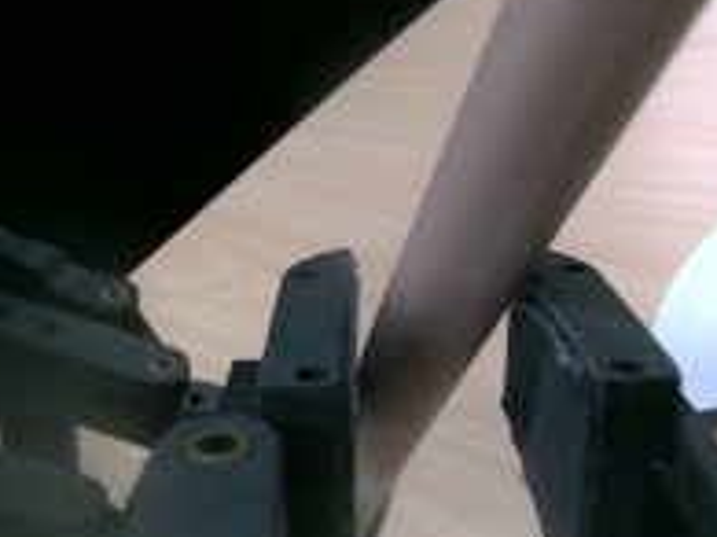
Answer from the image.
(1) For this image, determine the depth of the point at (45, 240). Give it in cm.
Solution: 129 cm.
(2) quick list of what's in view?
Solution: dark gripper jaws, greyish rod, light wood-grain surface, white curved object, black area
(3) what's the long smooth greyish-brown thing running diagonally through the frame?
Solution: It looks like a plain rod or tube, but I can't tell what it's part of.
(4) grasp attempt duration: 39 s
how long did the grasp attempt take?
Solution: 39 s
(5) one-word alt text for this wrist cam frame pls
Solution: Gripper
